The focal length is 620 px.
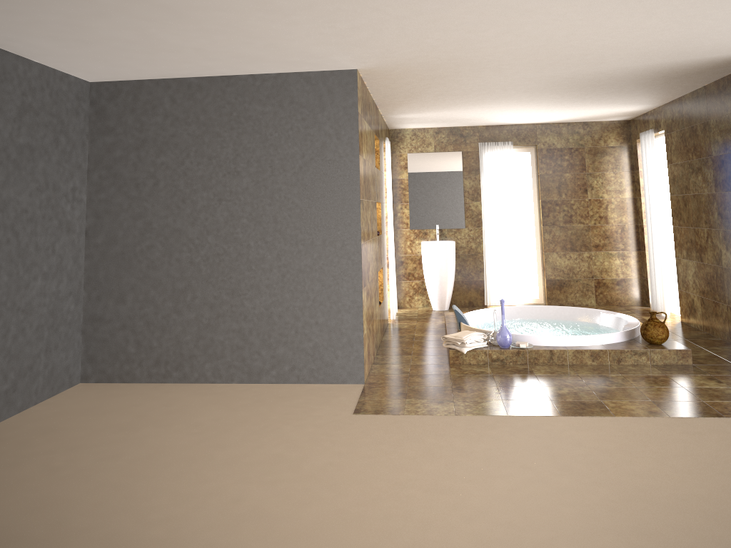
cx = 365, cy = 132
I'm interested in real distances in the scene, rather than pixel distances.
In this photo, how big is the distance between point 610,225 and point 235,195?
18.2 feet

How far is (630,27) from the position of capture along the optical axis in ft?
13.5

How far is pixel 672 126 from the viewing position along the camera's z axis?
707cm

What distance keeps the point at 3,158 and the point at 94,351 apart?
71.9 inches

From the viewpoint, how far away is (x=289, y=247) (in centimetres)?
498

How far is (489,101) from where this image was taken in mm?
6813

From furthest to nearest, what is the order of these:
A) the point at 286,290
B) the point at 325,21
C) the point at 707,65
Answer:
the point at 707,65 → the point at 286,290 → the point at 325,21

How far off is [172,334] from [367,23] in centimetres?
302

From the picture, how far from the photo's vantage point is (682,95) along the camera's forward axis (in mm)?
6737

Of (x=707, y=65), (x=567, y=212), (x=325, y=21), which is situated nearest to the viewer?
(x=325, y=21)

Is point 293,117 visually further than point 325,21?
Yes

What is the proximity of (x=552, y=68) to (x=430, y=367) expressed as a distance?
2746mm

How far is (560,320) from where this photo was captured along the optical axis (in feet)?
22.5

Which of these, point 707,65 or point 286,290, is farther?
point 707,65

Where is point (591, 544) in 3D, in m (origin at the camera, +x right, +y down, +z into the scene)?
(0.89, 1.63, 2.43)

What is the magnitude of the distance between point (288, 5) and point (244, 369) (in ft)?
9.85

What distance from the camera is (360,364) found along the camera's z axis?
15.8 ft

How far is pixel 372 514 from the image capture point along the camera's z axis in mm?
2725

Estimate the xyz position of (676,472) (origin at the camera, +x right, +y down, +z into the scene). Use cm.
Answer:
(155, 170, 308)

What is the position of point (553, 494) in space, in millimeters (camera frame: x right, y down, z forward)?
(876, 1686, 2872)

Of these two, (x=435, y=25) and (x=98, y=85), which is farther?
(x=98, y=85)

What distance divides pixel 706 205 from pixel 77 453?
19.3 ft

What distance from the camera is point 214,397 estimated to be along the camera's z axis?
454 centimetres
